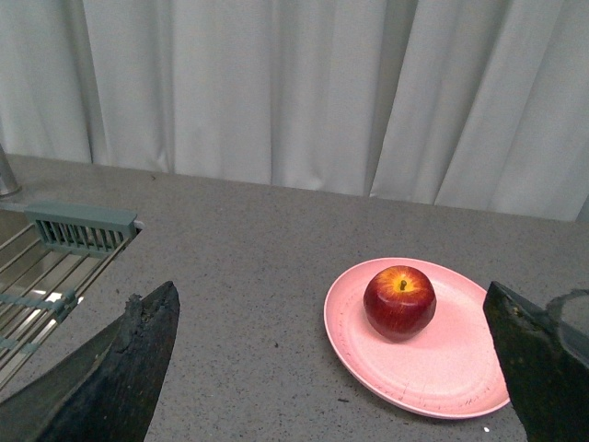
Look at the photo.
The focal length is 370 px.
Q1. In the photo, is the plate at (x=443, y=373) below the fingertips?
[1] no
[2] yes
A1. [2]

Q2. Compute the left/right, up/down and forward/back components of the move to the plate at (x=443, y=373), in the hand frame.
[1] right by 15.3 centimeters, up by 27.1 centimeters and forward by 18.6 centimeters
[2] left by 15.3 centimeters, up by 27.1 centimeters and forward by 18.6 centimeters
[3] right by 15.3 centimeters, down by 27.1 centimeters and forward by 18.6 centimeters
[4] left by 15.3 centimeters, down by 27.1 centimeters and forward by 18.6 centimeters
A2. [3]

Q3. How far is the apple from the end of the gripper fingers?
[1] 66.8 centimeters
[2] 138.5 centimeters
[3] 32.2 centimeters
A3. [3]

